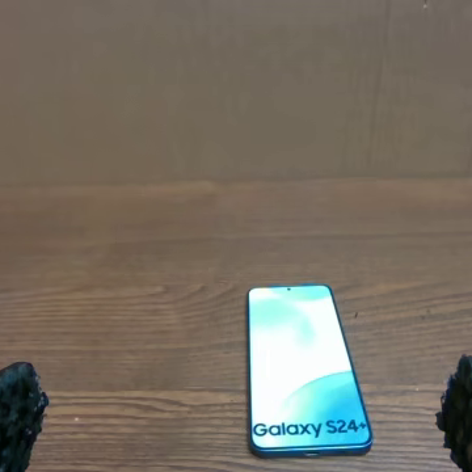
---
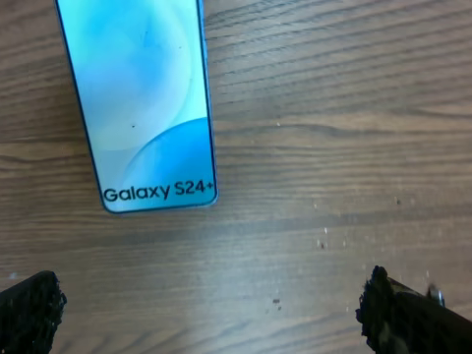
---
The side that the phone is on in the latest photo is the left.
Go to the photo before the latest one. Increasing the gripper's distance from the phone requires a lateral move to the left.
